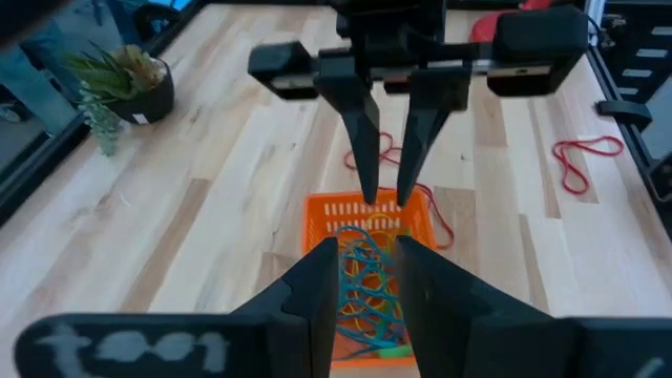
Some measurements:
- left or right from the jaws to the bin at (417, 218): right
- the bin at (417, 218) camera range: 325 mm
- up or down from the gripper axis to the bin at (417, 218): down
